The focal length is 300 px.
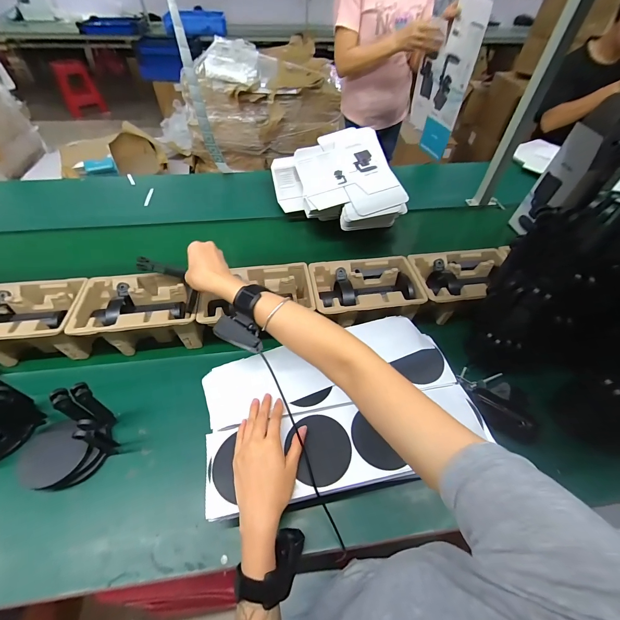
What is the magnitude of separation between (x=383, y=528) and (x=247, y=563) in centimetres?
34.6

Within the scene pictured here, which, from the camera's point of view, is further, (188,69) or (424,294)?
(188,69)

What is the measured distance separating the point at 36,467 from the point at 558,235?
834 mm

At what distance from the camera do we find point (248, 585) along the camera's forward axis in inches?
13.10

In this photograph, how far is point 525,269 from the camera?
450mm

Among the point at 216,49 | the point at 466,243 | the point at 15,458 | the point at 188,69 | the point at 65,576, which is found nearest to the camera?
the point at 65,576

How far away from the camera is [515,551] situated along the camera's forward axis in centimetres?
18.9

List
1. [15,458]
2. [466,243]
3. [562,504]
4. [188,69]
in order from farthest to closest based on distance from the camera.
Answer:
[466,243]
[188,69]
[15,458]
[562,504]

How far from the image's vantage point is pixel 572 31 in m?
0.655

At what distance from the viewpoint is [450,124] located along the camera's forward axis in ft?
3.622

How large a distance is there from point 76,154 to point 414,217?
2034mm

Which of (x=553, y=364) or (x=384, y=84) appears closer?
(x=553, y=364)

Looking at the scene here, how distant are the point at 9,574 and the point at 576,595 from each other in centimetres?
63.2

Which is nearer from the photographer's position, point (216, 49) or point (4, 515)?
point (4, 515)

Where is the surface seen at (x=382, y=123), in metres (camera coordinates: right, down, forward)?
(0.328, -0.844, 1.336)

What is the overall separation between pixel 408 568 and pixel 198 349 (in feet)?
1.694

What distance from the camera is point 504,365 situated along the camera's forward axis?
0.559 meters

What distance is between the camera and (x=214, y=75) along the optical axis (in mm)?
1631

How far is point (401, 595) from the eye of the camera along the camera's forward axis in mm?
240

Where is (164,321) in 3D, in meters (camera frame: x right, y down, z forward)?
(-0.269, 0.021, 0.548)

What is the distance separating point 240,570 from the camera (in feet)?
1.134

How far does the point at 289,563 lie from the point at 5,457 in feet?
1.617

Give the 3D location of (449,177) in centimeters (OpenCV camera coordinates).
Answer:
(57.0, -54.1, 120.7)
